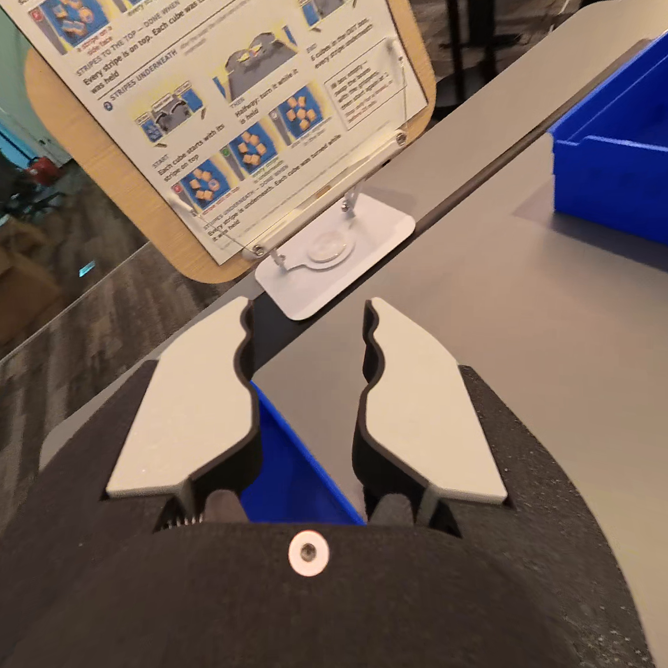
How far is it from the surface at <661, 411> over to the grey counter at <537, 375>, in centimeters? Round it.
About 8 centimeters, straight-line.

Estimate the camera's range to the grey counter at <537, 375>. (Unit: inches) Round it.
Roughly 12 inches from the viewpoint.

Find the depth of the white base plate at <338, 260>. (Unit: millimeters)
Depth: 474 millimeters.

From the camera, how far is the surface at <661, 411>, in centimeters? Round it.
Close to 27 centimeters.

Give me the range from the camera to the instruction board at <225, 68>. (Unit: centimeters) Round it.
Roughly 27 centimeters from the viewpoint.

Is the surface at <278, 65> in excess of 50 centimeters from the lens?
Nope

